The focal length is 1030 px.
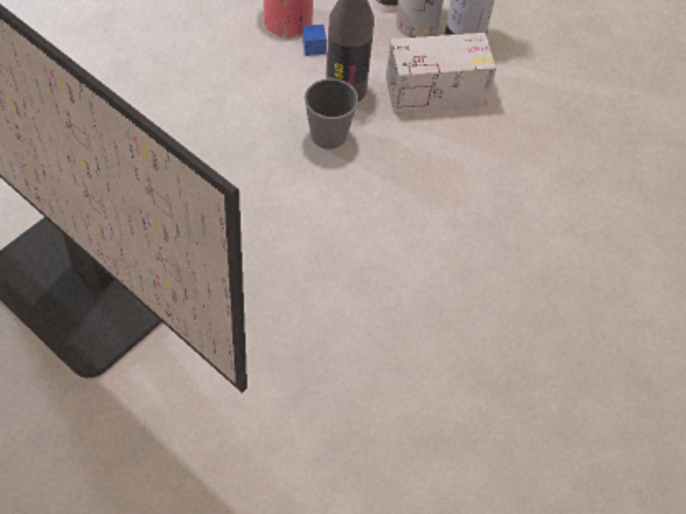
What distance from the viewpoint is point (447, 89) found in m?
1.413

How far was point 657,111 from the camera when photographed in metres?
1.466

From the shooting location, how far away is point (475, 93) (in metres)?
1.428

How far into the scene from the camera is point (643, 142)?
1.433 m

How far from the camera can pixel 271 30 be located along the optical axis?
4.930ft

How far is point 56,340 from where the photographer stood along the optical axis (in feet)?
3.958

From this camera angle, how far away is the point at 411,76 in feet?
4.528

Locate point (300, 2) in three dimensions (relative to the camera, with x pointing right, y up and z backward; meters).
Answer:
(-0.059, 0.363, -1.451)

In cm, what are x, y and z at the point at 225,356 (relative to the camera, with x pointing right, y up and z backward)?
(-11.8, -9.9, -103.8)

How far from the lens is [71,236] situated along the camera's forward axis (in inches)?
45.25

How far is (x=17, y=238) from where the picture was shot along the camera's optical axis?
4.197 ft

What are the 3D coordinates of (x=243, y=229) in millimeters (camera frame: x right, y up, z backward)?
(-128, 35, -1318)
